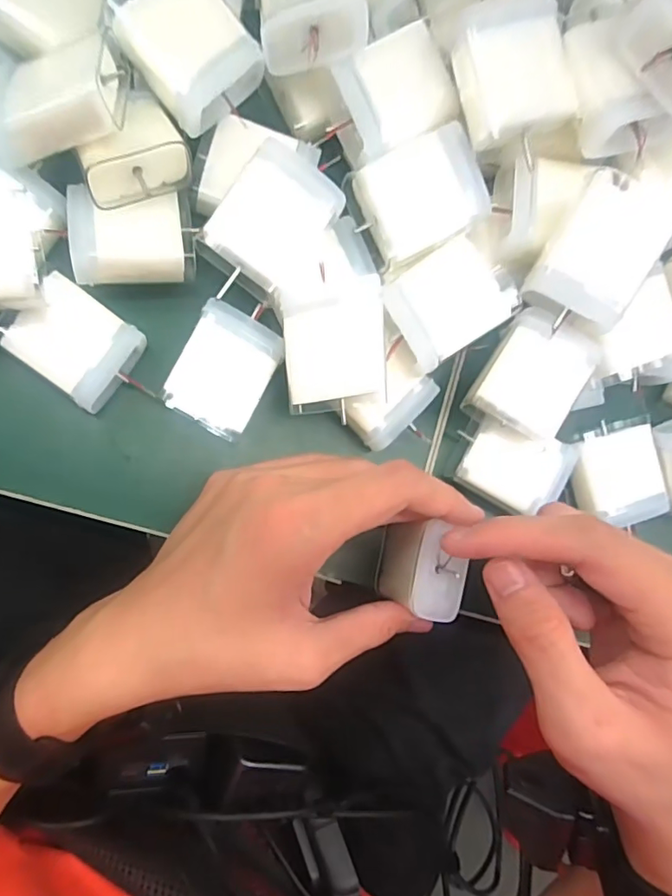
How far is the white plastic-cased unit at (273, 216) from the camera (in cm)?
22.4
